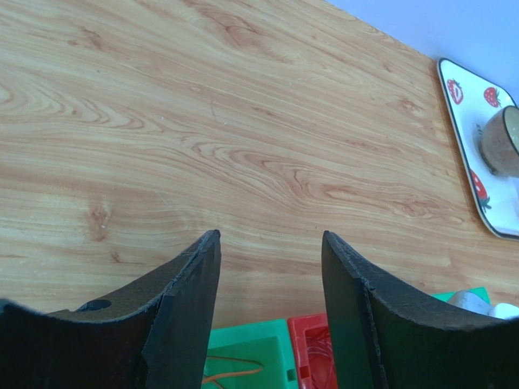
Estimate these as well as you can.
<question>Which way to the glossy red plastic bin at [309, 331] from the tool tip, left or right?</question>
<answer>Right.</answer>
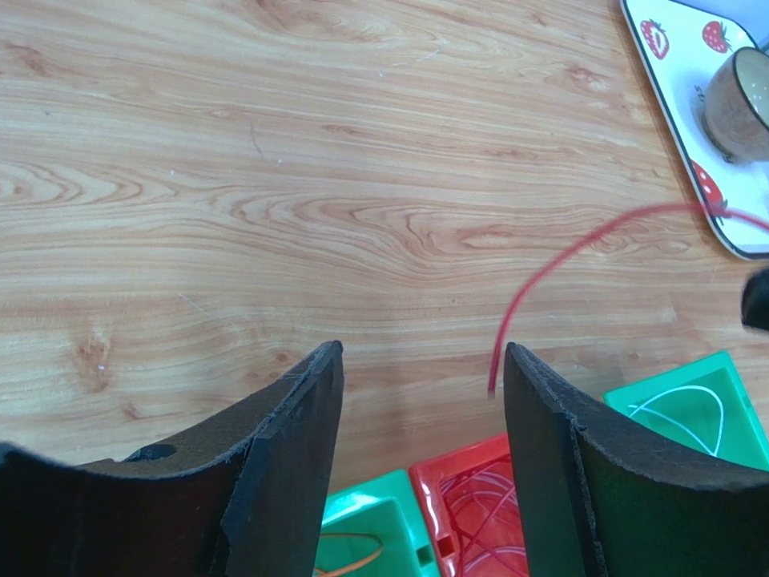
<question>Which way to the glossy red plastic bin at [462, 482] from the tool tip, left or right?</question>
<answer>Right.</answer>
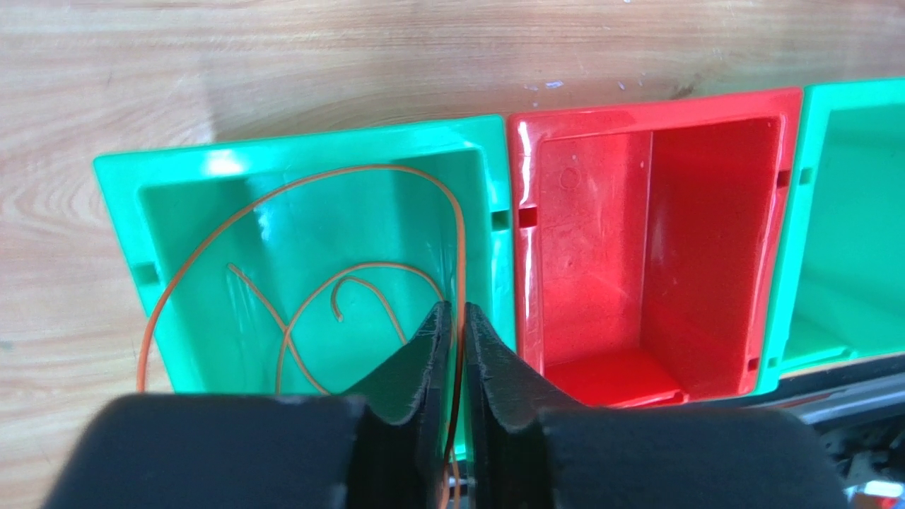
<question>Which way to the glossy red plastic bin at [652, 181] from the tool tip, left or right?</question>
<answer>Right.</answer>
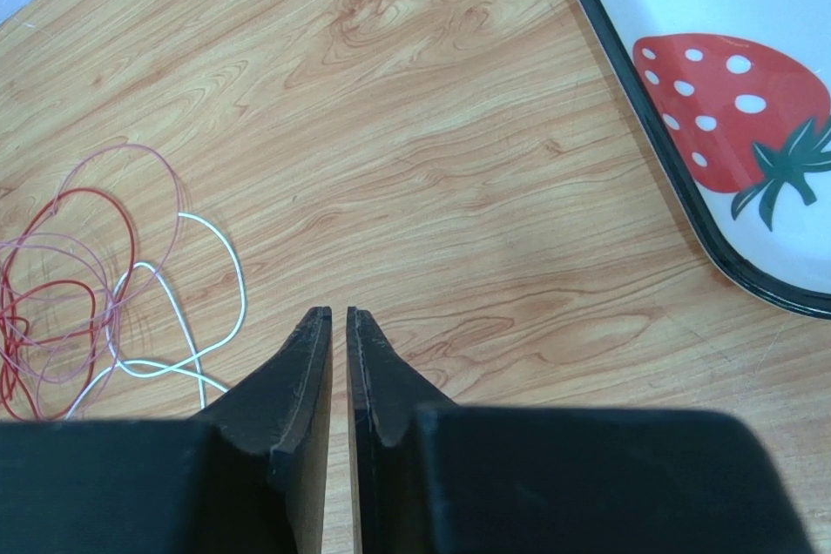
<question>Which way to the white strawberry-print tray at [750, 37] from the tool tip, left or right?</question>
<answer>Right.</answer>
